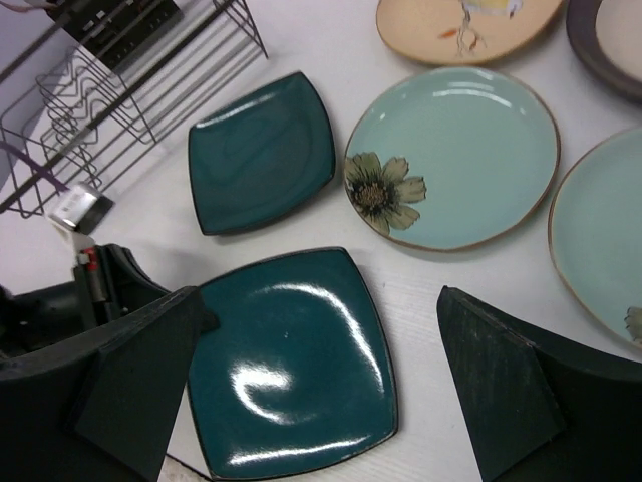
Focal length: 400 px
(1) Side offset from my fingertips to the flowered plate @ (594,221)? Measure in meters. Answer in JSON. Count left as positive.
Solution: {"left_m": -0.223}
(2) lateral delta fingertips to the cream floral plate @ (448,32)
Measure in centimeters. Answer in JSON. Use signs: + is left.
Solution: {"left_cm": -14.3}
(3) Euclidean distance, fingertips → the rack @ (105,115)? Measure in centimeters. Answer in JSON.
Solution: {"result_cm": 41.6}
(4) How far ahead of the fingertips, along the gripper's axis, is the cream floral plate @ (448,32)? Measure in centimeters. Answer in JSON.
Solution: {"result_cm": 37.6}
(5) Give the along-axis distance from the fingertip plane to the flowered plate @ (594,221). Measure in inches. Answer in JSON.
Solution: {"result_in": 5.4}
